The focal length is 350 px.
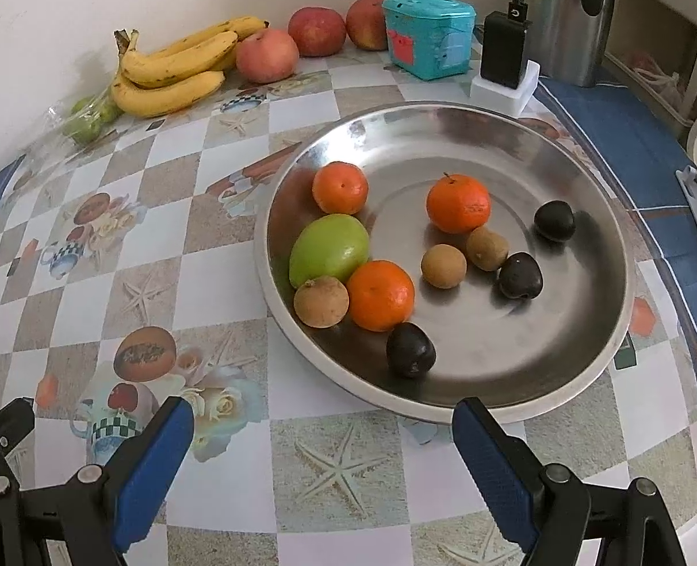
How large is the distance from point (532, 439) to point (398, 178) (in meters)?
0.19

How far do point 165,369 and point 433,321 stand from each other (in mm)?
165

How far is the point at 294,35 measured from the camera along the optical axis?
359 mm

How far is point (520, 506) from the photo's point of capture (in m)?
0.06

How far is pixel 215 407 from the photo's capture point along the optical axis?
0.585 ft

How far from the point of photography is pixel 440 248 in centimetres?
19.4

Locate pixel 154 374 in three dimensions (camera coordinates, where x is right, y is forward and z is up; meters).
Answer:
(-0.121, 0.192, -0.056)

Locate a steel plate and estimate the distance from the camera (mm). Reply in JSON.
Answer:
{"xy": [541, 370], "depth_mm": 165}

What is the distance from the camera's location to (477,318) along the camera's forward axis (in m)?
0.19

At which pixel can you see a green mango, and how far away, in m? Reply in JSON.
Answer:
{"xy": [329, 249], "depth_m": 0.186}

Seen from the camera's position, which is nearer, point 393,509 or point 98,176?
point 393,509

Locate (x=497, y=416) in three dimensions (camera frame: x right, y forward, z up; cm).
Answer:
(6.4, 13.2, -5.5)

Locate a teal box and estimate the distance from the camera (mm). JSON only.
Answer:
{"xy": [429, 37], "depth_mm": 280}

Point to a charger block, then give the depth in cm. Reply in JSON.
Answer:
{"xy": [504, 54], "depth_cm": 23.9}

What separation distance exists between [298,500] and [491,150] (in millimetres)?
271

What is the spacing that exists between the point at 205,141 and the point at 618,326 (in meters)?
0.36

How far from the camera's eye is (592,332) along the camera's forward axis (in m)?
0.16

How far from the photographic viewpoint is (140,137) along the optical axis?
1.109 feet

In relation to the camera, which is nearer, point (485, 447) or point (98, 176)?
point (485, 447)

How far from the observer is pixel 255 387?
18.3 cm

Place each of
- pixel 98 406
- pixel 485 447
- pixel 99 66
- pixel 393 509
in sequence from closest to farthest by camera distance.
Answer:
pixel 485 447 < pixel 393 509 < pixel 98 406 < pixel 99 66
